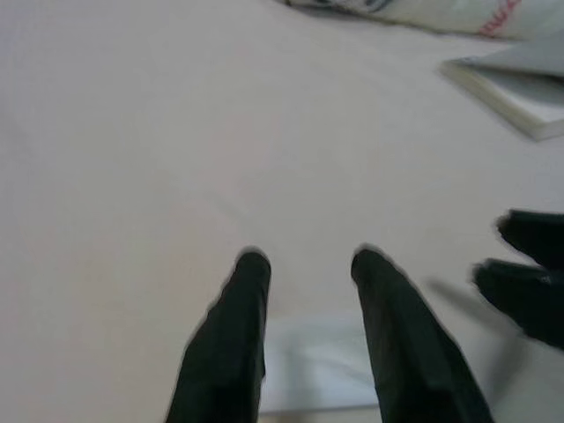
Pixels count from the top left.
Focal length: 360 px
[request] What is the true 3D distance from the white paper scrap at x=316, y=365 to the point at x=460, y=124?
[A] 26.7 centimeters [B] 15.8 centimeters
[reply] [A]
[request] What is the true 3D distance from the point at x=319, y=26 to the point at x=462, y=140?
[A] 106.5 centimeters [B] 26.1 centimeters [C] 12.9 centimeters [D] 52.7 centimeters
[reply] [B]
[request] What is the true 3D distance from the point at x=271, y=238 to the point at x=173, y=198?
[A] 7.1 centimeters [B] 13.1 centimeters
[reply] [A]
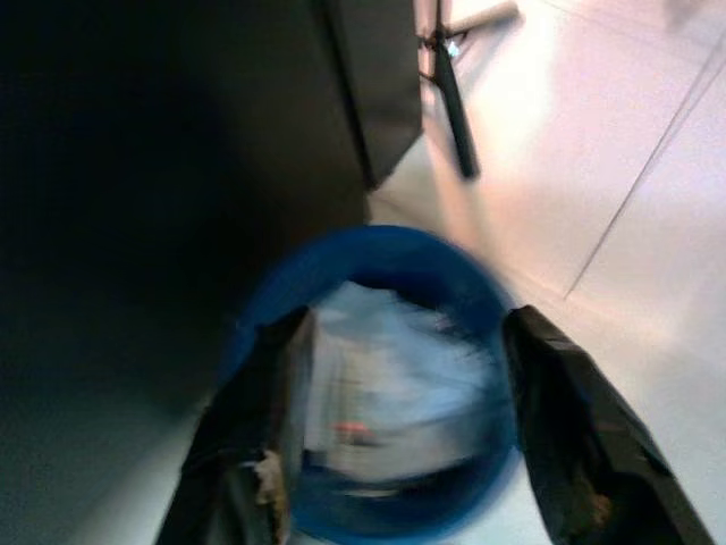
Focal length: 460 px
[request] What is the true 3D distance from the point at x=365, y=402 to the point at x=430, y=413?
[A] 2.9 centimeters [B] 4.6 centimeters [C] 7.3 centimeters [D] 11.6 centimeters
[reply] [C]
[request] What is the true 3D distance from the point at x=582, y=31 to the point at x=494, y=120?
[A] 25.6 centimeters [B] 37.3 centimeters
[reply] [A]
[request] What is the true 3D distance from the point at x=672, y=159 to the point at x=707, y=68?
[A] 20.3 centimeters [B] 12.6 centimeters
[reply] [A]
